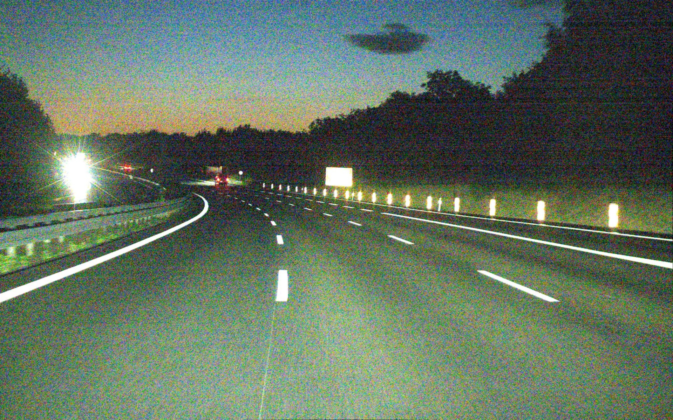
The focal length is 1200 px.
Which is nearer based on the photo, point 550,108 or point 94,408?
point 94,408

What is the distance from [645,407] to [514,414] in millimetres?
1059

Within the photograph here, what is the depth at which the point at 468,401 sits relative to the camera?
886 cm

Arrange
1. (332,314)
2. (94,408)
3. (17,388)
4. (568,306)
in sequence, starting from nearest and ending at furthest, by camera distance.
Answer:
1. (94,408)
2. (17,388)
3. (332,314)
4. (568,306)

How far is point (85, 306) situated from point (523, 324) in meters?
5.69

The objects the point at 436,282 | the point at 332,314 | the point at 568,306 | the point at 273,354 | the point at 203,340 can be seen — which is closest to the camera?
the point at 273,354

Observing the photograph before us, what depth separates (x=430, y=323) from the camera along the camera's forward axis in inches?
550

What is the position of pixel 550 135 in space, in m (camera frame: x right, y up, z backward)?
(13.84, 4.49, -77.05)

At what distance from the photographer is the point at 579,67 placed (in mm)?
60764

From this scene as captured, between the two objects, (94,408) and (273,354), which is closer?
(94,408)

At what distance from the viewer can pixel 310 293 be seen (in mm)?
17880

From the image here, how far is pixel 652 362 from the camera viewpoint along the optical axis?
428 inches

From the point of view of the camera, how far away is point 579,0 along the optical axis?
204 feet

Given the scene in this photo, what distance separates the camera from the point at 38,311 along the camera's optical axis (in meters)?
15.2

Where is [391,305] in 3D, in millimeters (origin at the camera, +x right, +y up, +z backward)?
(766, -1333, -16145)

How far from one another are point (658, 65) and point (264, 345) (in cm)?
4988

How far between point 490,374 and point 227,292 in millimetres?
8332

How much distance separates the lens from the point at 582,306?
52.5ft

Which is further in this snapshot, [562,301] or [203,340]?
[562,301]

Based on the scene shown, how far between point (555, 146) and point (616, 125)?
42.4ft

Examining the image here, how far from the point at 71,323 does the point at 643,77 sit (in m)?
48.6

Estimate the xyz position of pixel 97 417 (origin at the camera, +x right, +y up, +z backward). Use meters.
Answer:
(-1.60, -1.42, -8.11)

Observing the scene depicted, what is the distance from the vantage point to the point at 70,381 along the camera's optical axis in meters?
9.64
